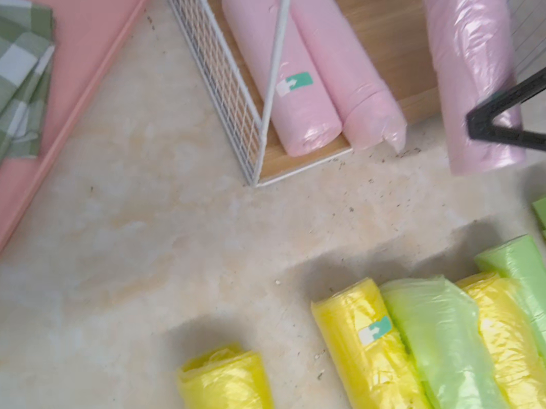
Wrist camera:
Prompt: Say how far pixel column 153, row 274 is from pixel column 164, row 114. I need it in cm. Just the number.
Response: 12.6

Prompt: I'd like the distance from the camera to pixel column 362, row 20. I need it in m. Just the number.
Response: 0.354

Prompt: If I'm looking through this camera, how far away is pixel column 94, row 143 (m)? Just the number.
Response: 0.288

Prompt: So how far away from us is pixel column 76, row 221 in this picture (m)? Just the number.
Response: 0.268

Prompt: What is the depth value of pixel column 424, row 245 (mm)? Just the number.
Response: 301

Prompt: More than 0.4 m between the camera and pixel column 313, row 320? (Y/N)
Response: N.

